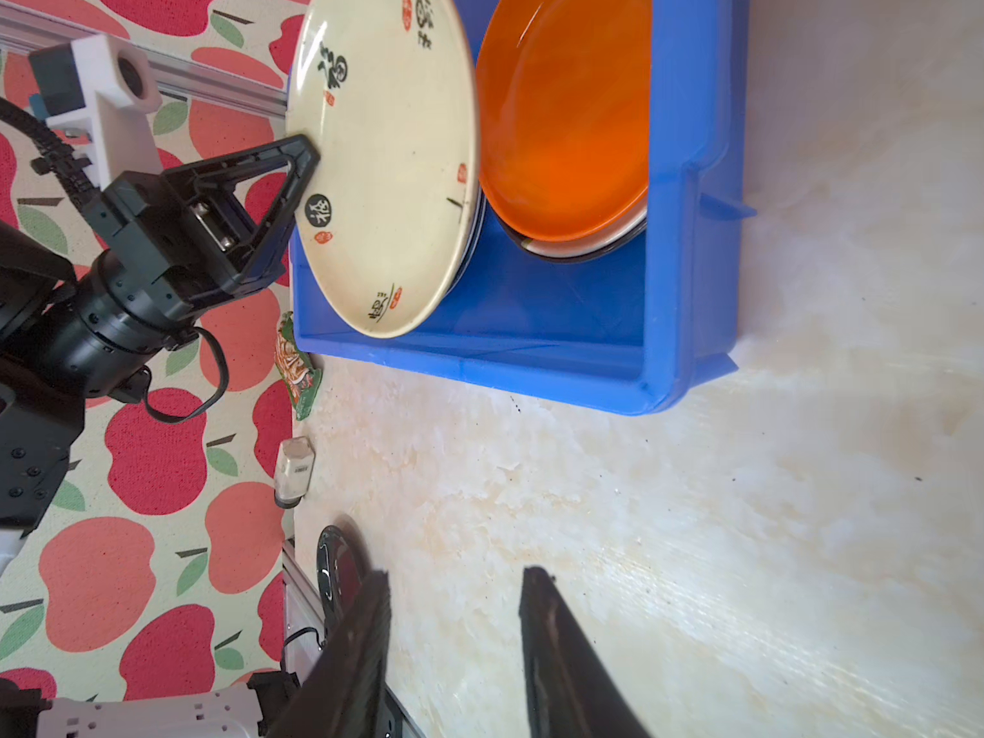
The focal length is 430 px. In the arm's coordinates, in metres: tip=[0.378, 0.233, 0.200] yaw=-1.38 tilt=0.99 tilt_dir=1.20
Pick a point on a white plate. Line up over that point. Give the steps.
White plate: pixel (384, 84)
Spot straight below the gripper: (749, 453)
Gap right in the image ≈ -0.100 m
Gap up in the image ≈ 0.161 m
Image right, in the arm's axes = (cos(yaw), sin(yaw)) = (cos(-1.38), sin(-1.38)) = (0.190, -0.982)
Image up, in the arm's axes = (-sin(yaw), cos(yaw)) = (0.982, 0.190)
Move = gap right * image right + gap up * image up = -0.100 * (0.190, -0.982) + 0.161 * (0.982, 0.190) = (0.139, 0.129) m
New position = tip + move = (0.378, 0.233) + (0.139, 0.129) = (0.517, 0.362) m
Length of the move = sqrt(0.139^2 + 0.129^2) = 0.190 m
Lined up before moving (within 0.02 m)? 0.190 >= 0.02, so no
